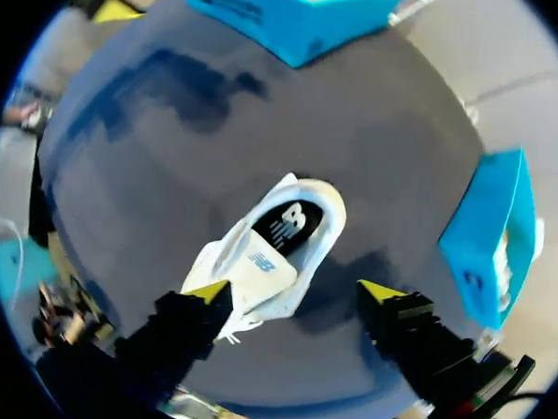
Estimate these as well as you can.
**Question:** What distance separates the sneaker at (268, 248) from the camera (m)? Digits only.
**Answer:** 0.185

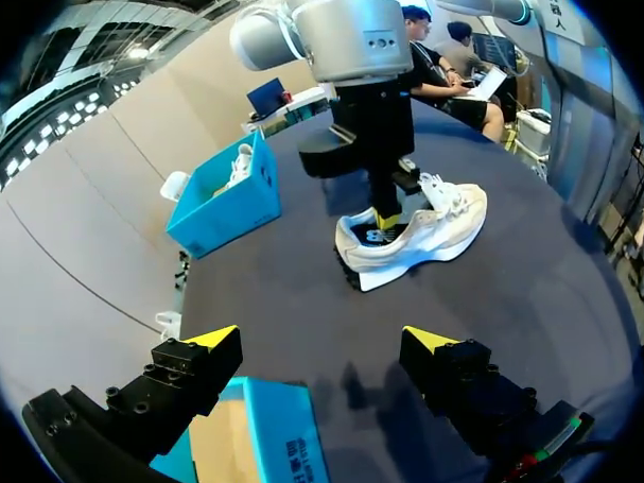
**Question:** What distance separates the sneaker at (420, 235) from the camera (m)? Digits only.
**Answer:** 0.288

